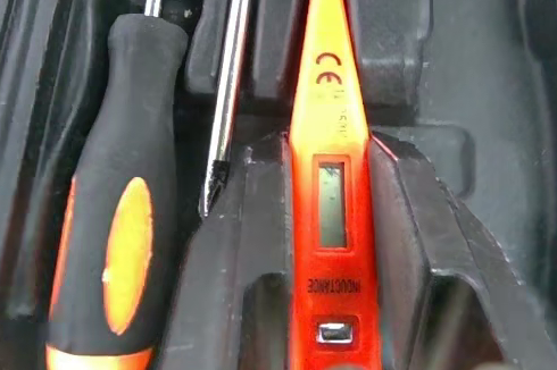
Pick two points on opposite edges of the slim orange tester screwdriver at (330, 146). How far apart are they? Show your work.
Real span ≈ 1.6 cm
Edge pixels: (290, 146), (367, 146)
Span in the image = 367 - 290 = 77 px
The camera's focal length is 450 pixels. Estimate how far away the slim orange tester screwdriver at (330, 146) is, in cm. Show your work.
Distance from the camera = focal length × real span / span in the image = 450 × 1.6 / 77 = 9.4 cm
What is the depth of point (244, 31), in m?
0.108
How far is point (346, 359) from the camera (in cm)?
8.0
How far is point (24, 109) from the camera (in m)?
0.099
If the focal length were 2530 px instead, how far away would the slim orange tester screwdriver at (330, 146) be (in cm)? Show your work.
Distance from the camera = focal length × real span / span in the image = 2530 × 1.6 / 77 = 52.6 cm
